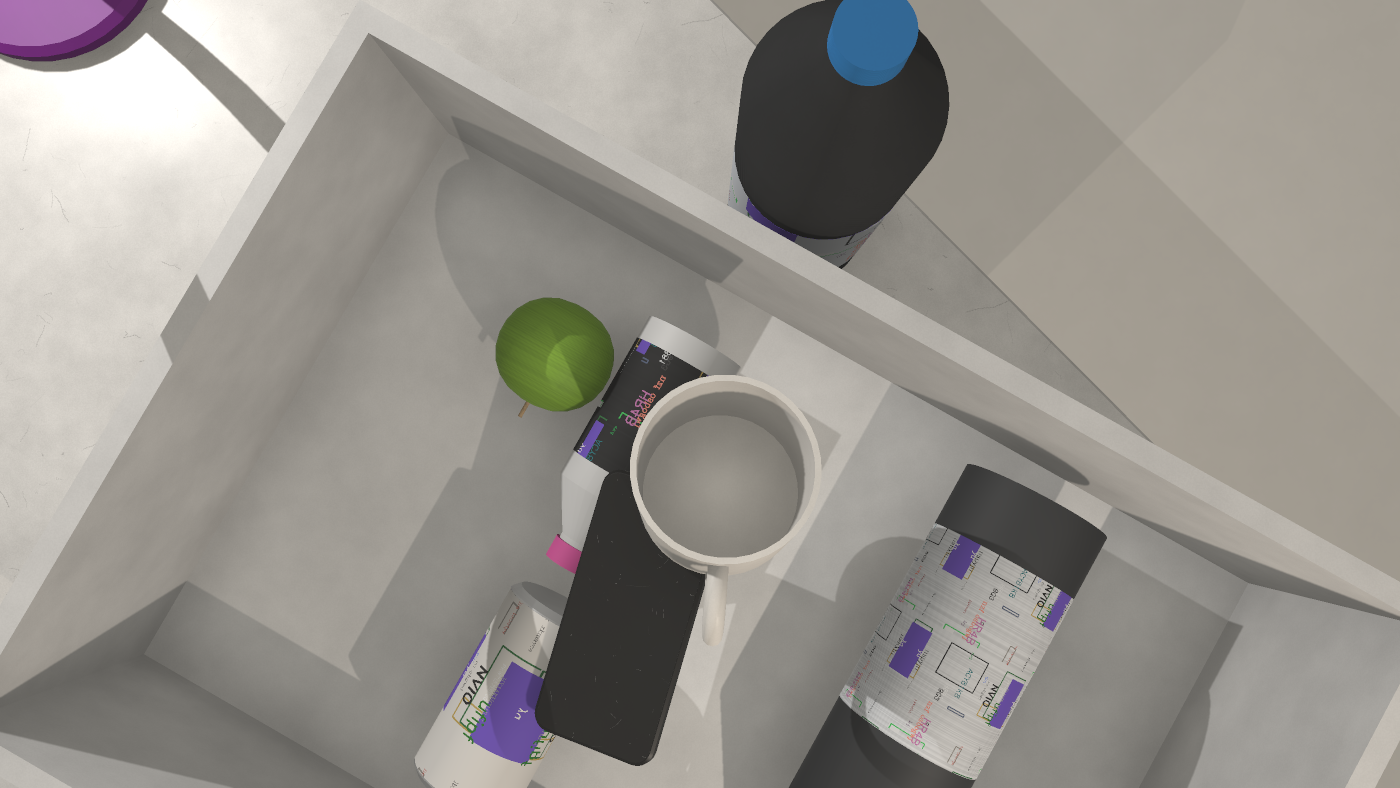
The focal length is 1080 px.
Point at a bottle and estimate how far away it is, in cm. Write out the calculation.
Pixel: (836, 122)
Edges: (747, 64), (926, 164)
Apparent size = sqrt((926 - 747)^2 + (164 - 64)^2) = 205 px
Physical size: about 8.5 cm
Distance = focal length * physical size / apparent size = 1080 * 8.5 / 205 = 44.8 cm
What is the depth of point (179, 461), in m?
0.57
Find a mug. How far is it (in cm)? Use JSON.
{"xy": [724, 480], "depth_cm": 58.4}
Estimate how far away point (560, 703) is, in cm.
59.4
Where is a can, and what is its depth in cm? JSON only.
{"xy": [497, 700], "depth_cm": 60.5}
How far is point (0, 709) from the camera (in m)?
0.53
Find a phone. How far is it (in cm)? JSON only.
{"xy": [619, 635], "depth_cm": 59.0}
